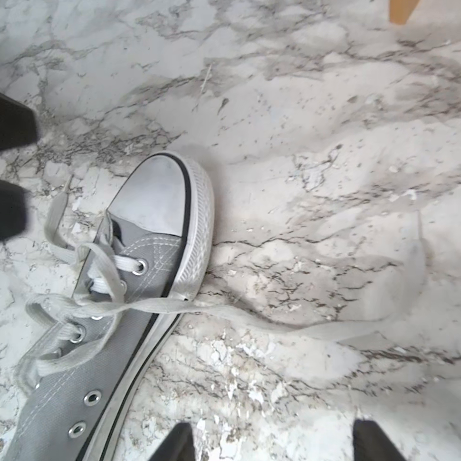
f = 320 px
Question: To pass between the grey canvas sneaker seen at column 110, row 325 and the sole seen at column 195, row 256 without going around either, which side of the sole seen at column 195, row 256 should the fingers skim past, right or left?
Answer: Left.

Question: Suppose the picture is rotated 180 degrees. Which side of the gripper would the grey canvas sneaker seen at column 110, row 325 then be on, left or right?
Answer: Right.

